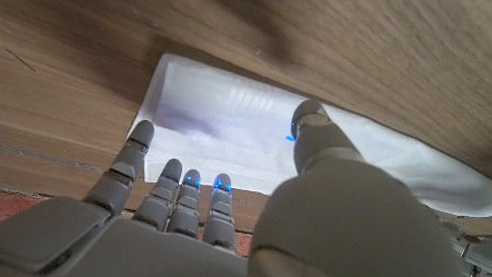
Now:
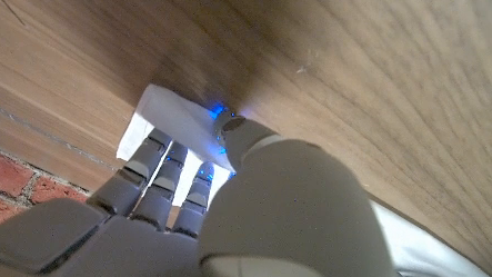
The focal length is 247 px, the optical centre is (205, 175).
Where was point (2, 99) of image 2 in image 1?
[13, 138]
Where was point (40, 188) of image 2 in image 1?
hidden
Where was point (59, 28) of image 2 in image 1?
[65, 67]
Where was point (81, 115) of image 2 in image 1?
[88, 132]
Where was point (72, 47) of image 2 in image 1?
[77, 78]
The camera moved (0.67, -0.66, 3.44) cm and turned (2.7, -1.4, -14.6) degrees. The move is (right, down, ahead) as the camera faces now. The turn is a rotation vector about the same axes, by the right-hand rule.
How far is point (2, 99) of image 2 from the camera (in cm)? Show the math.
Match in image 1: (13, 138)
Lens distortion: small, but non-square pixels can throw off triangulation
Depth by eye ≈ 21.1 cm
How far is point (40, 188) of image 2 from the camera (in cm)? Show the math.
Match in image 1: hidden, so can't triangulate
Depth by eye ≈ 50.7 cm
